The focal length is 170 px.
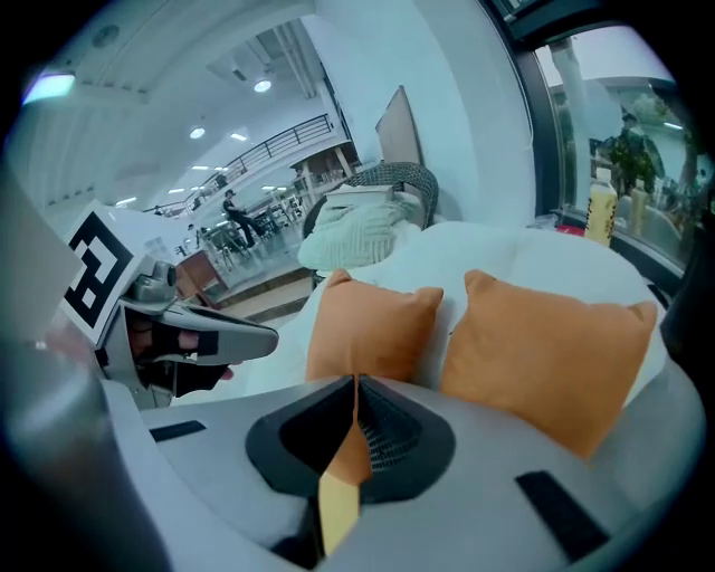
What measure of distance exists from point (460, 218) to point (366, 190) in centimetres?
33.7

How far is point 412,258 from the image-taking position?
279mm

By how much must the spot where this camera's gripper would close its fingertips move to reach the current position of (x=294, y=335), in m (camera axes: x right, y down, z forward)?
(-0.149, 0.057, 0.288)

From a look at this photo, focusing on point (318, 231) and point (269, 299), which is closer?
point (318, 231)

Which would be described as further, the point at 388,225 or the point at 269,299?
the point at 269,299

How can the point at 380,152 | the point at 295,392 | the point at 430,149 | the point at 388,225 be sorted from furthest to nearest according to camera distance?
1. the point at 380,152
2. the point at 430,149
3. the point at 388,225
4. the point at 295,392

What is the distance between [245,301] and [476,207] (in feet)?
6.00

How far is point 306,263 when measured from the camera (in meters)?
0.55

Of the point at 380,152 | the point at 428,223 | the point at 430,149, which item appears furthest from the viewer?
the point at 380,152

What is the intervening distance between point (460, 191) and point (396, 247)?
1.098 ft

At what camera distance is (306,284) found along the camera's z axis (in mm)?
1310

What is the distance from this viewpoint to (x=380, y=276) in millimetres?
327

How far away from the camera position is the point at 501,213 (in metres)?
0.38

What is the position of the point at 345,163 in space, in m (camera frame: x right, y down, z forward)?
(-0.102, -1.139, 1.284)

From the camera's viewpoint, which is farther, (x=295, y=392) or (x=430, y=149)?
(x=430, y=149)

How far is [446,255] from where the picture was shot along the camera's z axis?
237 mm

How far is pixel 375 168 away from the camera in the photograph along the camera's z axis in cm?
64.8

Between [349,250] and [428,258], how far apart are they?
0.672 feet

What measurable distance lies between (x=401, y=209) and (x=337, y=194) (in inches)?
9.06

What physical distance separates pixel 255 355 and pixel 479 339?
18.0cm

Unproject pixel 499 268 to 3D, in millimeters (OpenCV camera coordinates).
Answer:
(188, -30, 182)

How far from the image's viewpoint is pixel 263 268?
1751 millimetres

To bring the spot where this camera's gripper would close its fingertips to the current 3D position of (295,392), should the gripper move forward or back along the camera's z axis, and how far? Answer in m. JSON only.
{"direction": "back", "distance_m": 0.028}

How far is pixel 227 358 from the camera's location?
104 mm

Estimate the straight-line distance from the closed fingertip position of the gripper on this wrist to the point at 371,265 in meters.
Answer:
0.28

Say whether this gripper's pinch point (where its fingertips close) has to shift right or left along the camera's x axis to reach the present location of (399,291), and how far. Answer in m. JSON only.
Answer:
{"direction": "right", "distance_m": 0.078}

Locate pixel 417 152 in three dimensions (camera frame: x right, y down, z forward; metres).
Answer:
(0.256, -0.592, 0.572)
